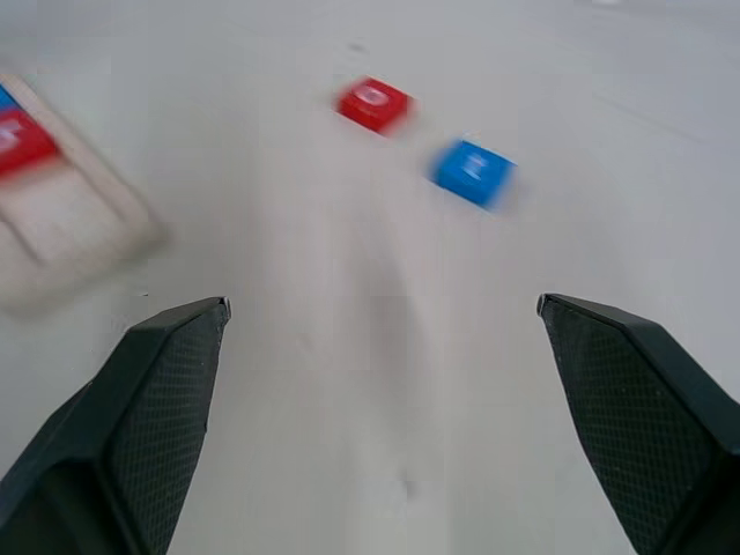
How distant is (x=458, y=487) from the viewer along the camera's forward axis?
145 millimetres

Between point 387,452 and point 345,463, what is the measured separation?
15 millimetres

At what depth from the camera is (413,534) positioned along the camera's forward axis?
5.41 inches

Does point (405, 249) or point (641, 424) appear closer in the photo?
point (641, 424)

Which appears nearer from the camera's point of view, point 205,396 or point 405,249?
point 205,396

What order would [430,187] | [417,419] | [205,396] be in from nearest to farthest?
1. [205,396]
2. [417,419]
3. [430,187]

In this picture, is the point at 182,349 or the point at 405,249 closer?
the point at 182,349

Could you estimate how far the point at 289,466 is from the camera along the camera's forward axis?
14.6cm

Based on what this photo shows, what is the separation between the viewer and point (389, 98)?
0.249 m

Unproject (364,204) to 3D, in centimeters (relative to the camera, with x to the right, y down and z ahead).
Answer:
(0.1, -3.6, 22.4)

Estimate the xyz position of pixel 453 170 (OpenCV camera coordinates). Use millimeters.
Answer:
(44, -52, 222)

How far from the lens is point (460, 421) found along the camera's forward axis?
0.158m

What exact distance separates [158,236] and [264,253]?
49 millimetres

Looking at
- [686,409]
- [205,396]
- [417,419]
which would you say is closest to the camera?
[686,409]

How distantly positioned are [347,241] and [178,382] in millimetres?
140

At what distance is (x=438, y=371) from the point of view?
17.0 cm

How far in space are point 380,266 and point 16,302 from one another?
14.7cm

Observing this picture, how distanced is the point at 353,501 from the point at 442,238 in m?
0.119

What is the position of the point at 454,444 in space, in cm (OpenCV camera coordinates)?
(3.1, 5.7, 15.4)

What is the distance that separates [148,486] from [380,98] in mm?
228

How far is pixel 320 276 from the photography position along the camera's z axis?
0.195 meters

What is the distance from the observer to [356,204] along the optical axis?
0.223 m

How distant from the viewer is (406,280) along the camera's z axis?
0.196m
